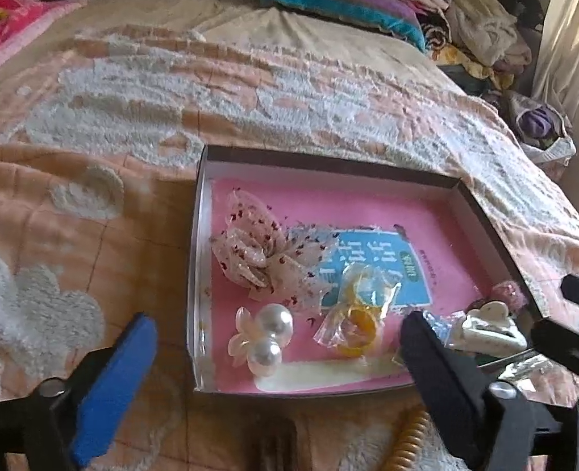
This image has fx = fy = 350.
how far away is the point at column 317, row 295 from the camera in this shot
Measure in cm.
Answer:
About 23.3cm.
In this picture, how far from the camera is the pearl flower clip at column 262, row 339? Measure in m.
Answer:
Looks like 0.199m.
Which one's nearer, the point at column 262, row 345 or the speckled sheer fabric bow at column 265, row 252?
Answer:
That's the point at column 262, row 345.
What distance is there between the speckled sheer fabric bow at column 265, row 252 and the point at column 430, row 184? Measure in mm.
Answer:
My estimate is 237mm.
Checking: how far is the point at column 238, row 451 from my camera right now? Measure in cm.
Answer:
That's 17.8cm.
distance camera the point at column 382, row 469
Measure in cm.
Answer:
Roughly 18.8cm from the viewpoint.
